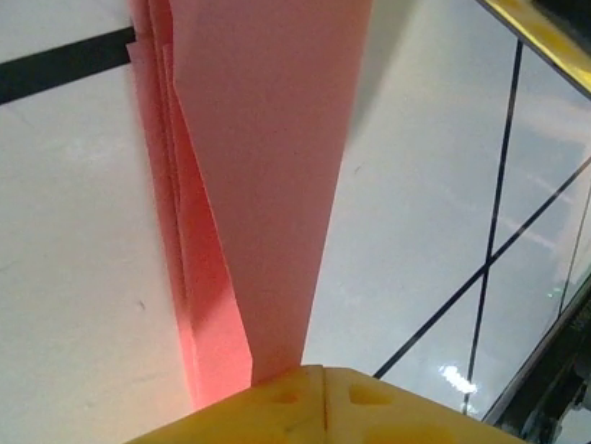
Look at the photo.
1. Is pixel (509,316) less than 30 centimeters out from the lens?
yes
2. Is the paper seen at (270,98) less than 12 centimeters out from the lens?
yes
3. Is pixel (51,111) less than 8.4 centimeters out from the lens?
yes
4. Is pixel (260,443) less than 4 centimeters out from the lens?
no
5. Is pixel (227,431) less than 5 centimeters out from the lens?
no
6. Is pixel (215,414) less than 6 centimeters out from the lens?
no
